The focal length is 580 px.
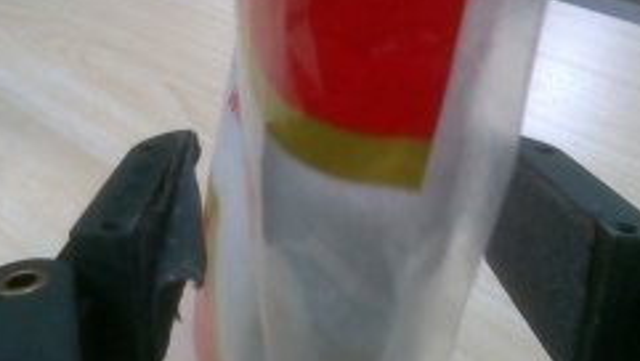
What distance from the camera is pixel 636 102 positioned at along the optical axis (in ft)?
1.15

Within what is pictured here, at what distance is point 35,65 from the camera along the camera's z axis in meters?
0.33

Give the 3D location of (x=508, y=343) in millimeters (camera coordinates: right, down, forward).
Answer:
(66, 57, 212)

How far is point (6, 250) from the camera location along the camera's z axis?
0.716 feet

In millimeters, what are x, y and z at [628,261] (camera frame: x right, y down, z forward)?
(37, 10, 73)

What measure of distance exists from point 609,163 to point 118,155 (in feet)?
0.80

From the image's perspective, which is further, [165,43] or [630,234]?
[165,43]

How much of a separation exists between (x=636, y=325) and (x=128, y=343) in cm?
6.4

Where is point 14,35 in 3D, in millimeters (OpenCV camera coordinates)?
(-194, -92, 348)

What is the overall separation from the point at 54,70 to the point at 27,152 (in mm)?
78

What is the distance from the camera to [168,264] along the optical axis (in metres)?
0.08

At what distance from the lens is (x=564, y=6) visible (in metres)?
0.46

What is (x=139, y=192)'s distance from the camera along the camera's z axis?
78 millimetres

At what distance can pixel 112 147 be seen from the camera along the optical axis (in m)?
0.27

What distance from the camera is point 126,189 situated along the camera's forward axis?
79mm

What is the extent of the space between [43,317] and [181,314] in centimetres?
15.2

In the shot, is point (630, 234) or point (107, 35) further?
point (107, 35)

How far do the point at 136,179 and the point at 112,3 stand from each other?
35.8 centimetres

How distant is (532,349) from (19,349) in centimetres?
19.2

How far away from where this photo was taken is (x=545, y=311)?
0.284 feet
